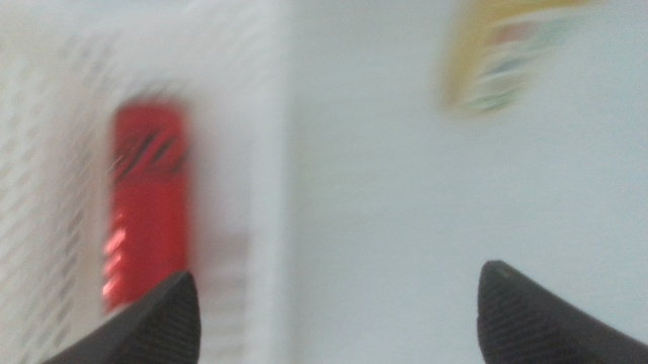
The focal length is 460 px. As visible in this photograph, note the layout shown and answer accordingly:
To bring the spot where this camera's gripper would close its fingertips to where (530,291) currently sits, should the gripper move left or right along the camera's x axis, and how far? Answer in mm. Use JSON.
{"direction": "right", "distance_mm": 39}

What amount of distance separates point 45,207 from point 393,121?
10.47 inches

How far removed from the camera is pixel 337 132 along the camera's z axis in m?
0.382

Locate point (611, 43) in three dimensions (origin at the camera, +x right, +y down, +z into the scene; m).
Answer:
(0.237, -0.115, 0.381)

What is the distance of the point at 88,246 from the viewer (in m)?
0.334

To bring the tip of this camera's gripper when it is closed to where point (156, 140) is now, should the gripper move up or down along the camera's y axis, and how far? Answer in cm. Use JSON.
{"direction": "up", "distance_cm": 6.0}

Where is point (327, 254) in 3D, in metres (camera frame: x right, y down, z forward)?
(0.002, 0.055, 0.349)

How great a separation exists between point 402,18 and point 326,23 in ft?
0.224

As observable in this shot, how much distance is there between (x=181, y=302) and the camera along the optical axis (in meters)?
0.104

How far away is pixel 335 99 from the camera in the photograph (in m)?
0.393

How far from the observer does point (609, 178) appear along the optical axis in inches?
13.61

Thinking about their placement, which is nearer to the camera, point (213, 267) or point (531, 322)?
point (531, 322)

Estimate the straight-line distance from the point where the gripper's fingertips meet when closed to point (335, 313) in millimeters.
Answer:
225

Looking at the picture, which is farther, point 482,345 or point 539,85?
point 539,85

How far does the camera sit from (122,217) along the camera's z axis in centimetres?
29.7

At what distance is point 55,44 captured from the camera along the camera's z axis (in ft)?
1.014

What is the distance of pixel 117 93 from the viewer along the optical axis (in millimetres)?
348

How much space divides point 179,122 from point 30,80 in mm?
95

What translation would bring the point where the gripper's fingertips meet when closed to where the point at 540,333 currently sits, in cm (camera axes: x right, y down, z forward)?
(3.8, -0.2, -3.0)

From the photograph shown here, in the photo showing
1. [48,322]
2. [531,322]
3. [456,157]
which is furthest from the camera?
[456,157]

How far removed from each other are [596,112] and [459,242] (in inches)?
6.02

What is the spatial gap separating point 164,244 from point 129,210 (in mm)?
31

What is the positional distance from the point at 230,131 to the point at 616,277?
0.992 feet

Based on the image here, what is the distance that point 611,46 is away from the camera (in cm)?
38.1

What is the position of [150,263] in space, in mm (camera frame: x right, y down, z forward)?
(-112, 52, 296)

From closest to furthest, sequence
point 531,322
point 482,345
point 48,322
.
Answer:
point 531,322
point 482,345
point 48,322

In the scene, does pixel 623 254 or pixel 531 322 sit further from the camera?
pixel 623 254
